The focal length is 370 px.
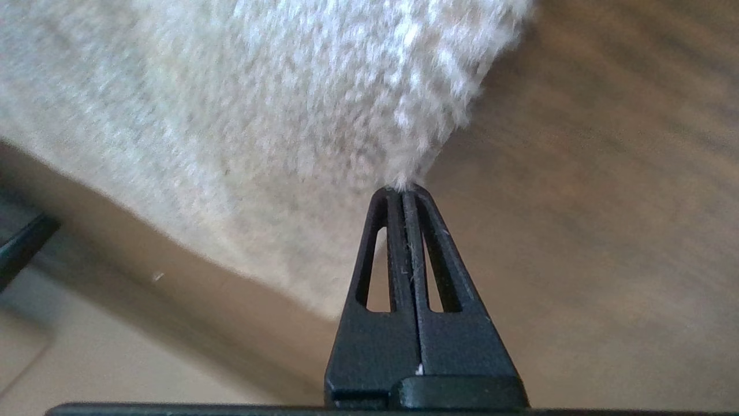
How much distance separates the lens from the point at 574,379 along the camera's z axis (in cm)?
23.2

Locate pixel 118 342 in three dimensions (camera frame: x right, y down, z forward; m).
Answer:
(-0.432, 0.226, 0.633)

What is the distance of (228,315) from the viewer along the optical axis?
584 millimetres

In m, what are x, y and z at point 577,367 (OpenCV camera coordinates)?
(0.124, 0.094, 0.221)

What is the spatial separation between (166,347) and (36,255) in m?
0.288

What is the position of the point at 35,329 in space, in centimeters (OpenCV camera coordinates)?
(-53.0, 18.8, 58.7)

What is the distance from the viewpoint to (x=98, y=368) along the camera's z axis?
1.999ft

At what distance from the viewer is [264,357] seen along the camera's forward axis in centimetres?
66.5

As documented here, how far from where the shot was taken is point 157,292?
666mm

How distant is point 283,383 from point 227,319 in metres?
0.160

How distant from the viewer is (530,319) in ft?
0.680

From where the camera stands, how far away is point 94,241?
0.608 metres

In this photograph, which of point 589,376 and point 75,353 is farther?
point 75,353

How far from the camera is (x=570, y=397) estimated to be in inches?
9.84

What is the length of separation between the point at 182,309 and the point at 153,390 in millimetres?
133

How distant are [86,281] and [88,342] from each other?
0.106 meters

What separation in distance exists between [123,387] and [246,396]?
0.195 m

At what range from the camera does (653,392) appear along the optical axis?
0.673 feet

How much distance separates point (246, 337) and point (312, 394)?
0.158 m

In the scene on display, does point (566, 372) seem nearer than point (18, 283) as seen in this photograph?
Yes
